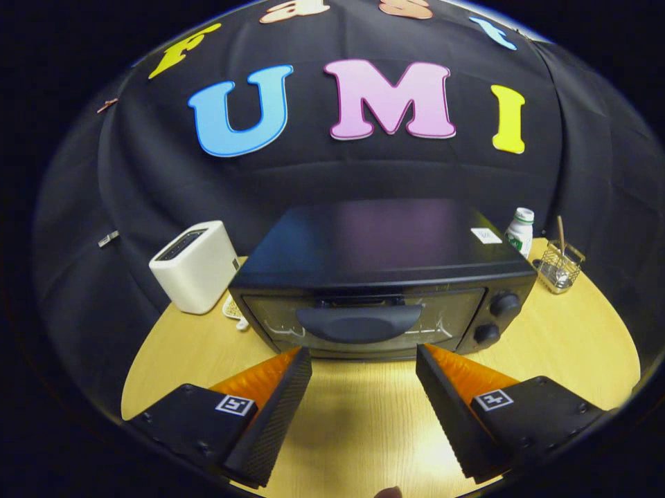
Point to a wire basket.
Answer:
(560,265)

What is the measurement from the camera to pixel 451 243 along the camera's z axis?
21.7 centimetres

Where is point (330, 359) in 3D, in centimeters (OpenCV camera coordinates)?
(-0.7, 18.2, 29.2)

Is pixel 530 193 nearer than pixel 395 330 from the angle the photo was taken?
No

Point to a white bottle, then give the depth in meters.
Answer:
(521, 232), 0.302 meters

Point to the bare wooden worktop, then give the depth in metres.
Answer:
[359,415], 0.216 metres

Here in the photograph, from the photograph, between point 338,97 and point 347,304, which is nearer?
point 347,304

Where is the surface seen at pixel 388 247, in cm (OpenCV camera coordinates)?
(5.7, -0.1, 22.6)

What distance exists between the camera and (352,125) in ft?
1.871

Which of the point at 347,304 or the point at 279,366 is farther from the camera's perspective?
the point at 347,304

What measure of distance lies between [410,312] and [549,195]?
1027 millimetres

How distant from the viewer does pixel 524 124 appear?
47.1cm

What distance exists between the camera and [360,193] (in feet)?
2.262

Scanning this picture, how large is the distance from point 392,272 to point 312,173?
0.567 metres

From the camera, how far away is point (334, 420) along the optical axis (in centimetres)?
21.5

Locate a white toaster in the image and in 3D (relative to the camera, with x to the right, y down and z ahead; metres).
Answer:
(196, 265), at (-0.289, 0.037, 0.416)

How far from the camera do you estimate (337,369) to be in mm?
285

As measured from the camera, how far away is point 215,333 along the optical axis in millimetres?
381

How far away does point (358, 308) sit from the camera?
183mm

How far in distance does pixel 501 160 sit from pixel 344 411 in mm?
910

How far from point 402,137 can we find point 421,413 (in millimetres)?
742

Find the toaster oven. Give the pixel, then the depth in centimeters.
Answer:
(385, 277), 18.4 centimeters
